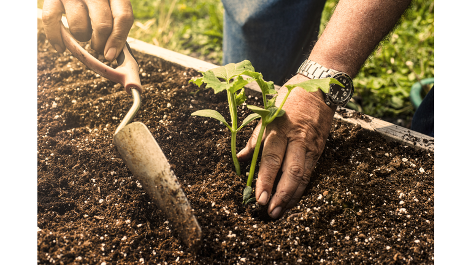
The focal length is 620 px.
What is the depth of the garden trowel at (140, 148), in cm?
72.9
